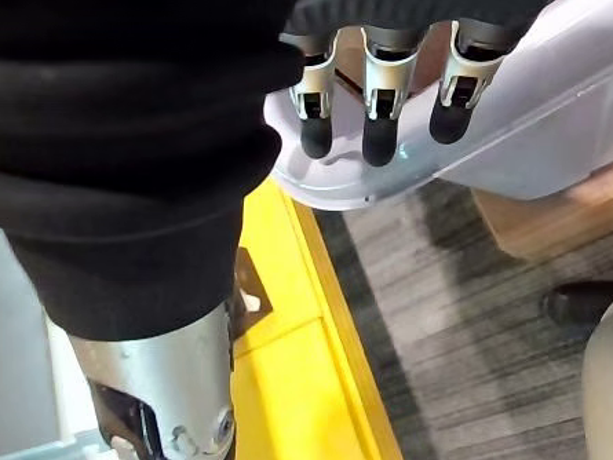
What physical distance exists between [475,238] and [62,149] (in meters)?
0.65

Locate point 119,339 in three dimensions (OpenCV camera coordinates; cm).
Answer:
(-2.3, 1.3, 5.2)

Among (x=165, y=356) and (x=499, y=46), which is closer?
(x=165, y=356)

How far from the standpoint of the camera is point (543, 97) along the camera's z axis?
5.93 inches

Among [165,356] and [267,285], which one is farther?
[267,285]

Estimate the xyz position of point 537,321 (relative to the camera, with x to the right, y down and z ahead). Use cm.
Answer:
(31.7, 12.5, 56.4)

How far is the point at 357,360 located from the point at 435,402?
8.17 inches

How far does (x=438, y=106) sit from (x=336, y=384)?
1.381 ft

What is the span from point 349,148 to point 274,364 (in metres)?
0.42

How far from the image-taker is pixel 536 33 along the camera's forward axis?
141 mm

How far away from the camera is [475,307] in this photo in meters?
0.61

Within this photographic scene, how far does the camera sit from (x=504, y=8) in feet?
0.23

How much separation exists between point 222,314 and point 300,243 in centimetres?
49.2

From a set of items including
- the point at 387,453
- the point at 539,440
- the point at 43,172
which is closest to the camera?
the point at 43,172

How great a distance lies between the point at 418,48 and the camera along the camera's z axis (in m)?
0.12

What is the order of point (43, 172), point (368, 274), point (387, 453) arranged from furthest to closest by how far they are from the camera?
point (368, 274) > point (387, 453) > point (43, 172)

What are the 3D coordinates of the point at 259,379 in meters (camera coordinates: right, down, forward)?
(-0.062, 0.199, 0.556)

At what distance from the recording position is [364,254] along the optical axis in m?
0.74

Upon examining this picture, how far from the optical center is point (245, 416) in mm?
562

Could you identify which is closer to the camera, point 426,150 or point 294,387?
point 426,150

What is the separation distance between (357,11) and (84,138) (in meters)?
0.04

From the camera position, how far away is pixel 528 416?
556 mm

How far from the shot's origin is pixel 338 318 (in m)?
0.53
